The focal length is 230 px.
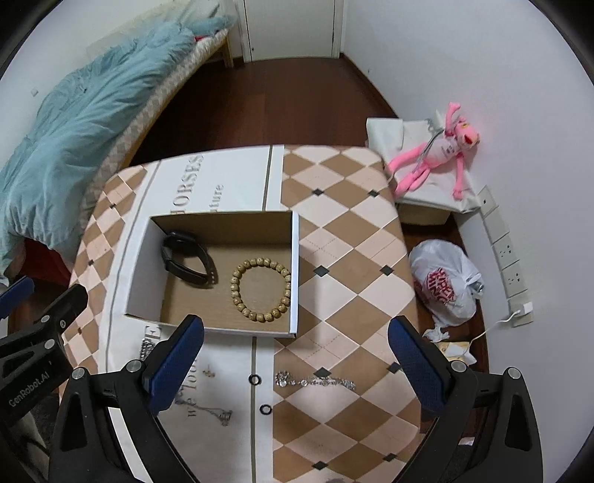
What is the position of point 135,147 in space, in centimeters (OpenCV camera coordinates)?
(-49.8, -32.9, 53.0)

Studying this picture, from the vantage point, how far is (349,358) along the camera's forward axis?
22.9cm

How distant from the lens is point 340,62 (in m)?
1.565

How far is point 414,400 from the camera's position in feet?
0.655

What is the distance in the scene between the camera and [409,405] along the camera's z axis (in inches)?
7.77

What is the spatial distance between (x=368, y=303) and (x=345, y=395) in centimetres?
10.9

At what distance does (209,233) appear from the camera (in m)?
0.264

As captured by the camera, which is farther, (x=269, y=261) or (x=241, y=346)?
(x=269, y=261)

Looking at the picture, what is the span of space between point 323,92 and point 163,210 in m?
1.430

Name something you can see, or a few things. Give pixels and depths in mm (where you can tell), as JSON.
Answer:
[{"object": "black wristband", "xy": [185, 261]}, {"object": "wooden bead bracelet", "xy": [260, 289]}, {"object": "checkered cloth", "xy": [345, 261], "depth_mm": 277}, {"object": "open cardboard box", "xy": [137, 274], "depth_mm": 207}, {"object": "thin necklace", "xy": [208, 408]}, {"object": "crystal bracelet", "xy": [316, 380]}]

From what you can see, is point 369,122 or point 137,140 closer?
point 137,140

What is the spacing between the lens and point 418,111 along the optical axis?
800 mm

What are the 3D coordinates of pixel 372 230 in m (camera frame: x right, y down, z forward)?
(0.103, -0.029, 0.293)

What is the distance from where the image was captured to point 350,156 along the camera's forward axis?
353 mm

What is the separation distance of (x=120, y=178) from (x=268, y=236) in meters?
0.376

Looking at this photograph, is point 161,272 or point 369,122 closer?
point 161,272

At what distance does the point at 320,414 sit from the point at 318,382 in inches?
1.56

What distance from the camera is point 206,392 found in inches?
8.37
